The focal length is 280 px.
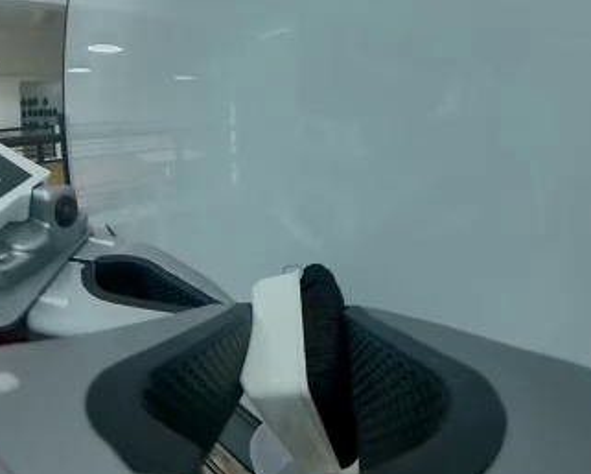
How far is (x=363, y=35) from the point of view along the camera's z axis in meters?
0.134

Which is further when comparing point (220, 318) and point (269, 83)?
point (269, 83)

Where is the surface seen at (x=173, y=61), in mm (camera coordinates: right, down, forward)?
(-140, -191, 257)

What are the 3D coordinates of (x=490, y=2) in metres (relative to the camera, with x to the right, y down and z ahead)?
(0.097, -0.107, 0.087)

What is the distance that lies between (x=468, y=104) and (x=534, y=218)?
65 mm

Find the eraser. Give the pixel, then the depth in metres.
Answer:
(291, 377), 0.104 metres

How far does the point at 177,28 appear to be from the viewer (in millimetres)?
238

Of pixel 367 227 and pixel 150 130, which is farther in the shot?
pixel 150 130

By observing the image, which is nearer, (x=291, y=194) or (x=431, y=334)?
(x=431, y=334)

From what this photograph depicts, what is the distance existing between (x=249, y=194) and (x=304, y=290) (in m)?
0.139

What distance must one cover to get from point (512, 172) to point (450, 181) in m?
0.032

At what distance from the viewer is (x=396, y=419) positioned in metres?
0.082

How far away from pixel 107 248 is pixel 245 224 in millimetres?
122

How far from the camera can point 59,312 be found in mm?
105

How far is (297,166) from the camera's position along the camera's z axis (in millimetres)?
198

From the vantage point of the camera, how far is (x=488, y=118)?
0.111m

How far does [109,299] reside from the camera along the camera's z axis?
4.86 inches

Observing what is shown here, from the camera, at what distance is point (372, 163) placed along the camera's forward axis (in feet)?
0.521
